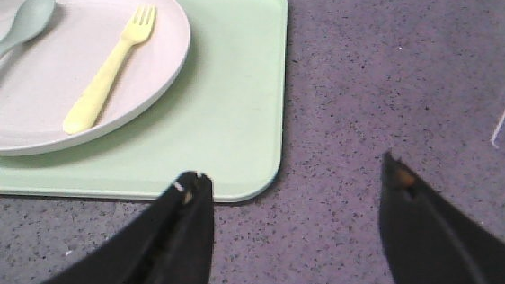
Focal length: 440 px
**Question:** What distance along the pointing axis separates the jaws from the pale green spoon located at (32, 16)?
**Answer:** About 12.5 inches.

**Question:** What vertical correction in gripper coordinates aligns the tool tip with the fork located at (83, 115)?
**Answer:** 3.2 inches down.

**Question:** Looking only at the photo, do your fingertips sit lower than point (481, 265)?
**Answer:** No.

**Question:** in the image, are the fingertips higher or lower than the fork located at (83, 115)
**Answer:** Lower.

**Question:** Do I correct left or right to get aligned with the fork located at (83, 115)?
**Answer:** Left.

